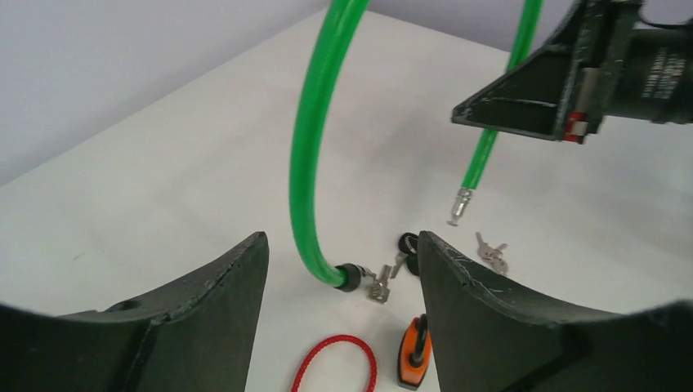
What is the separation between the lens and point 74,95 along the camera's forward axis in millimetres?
462

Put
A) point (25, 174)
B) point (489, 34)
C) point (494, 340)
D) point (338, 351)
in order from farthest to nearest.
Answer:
point (489, 34)
point (25, 174)
point (338, 351)
point (494, 340)

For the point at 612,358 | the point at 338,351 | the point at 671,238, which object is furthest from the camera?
the point at 671,238

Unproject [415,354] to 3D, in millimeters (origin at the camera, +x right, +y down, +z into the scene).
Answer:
(47, 111, 248)

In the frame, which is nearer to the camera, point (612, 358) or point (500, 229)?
point (612, 358)

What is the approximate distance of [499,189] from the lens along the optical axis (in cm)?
40.9

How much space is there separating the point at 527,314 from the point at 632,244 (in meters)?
0.39

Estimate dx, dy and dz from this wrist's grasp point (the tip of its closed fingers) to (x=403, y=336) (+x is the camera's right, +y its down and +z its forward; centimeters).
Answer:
(4.5, 9.3, 12.7)

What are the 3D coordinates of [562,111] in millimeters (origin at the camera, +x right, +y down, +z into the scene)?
(145, -58, 237)

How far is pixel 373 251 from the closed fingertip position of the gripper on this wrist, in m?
0.21

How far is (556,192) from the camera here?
0.41 metres

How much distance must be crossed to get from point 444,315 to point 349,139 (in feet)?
1.24

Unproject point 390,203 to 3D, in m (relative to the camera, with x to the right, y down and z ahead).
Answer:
(0.047, 0.008, 0.398)

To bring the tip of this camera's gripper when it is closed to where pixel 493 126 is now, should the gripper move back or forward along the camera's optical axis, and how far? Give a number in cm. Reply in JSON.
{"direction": "forward", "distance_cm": 12.5}

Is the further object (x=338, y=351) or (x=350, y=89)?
(x=350, y=89)

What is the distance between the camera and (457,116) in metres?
0.29

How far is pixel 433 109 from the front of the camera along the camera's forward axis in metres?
0.51

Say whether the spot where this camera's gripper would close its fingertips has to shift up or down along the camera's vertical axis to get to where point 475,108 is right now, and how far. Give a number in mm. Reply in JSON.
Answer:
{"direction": "up", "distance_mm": 88}

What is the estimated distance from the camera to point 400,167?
43.5 centimetres

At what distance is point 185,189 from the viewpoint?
419mm

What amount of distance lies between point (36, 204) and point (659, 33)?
1.974ft

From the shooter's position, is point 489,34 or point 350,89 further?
point 489,34

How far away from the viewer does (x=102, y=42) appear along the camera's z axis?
18.16 inches

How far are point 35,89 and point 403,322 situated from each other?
0.51 meters

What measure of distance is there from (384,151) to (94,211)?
0.35 metres

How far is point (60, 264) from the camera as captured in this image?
0.36 m
